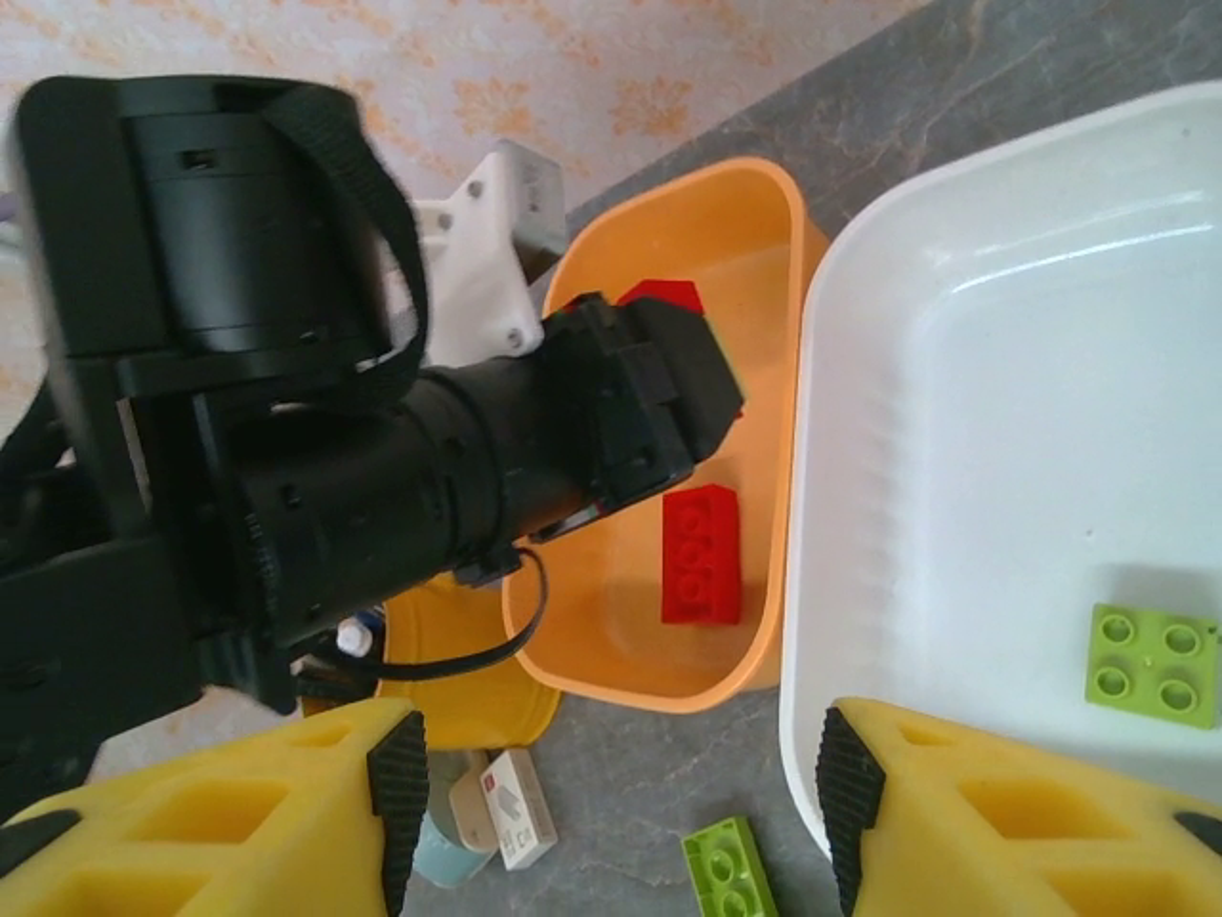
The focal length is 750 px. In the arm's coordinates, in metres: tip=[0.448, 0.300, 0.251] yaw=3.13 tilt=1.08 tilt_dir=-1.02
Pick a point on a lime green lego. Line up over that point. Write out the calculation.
Lime green lego: pixel (1152, 667)
Spot straight below the gripper: (1113, 746)
Offset right in the image ≈ 0.020 m
Offset up in the image ≈ 0.021 m
Image right, in the arm's axes = (cos(yaw), sin(yaw)) = (cos(3.13), sin(3.13)) = (-1.000, 0.012)
Image up, in the arm's axes = (-sin(yaw), cos(yaw)) = (-0.012, -1.000)
Move = offset right × image right + offset up × image up = 0.020 × (-1.000, 0.012) + 0.021 × (-0.012, -1.000) = (-0.020, -0.021) m
Target = tip + move = (0.448, 0.300) + (-0.020, -0.021) = (0.428, 0.279) m
Distance to move = √((-0.020)² + (-0.021)²) = 0.029 m
Lined up before moving (within 0.02 m)? 0.029 ≥ 0.02, so no
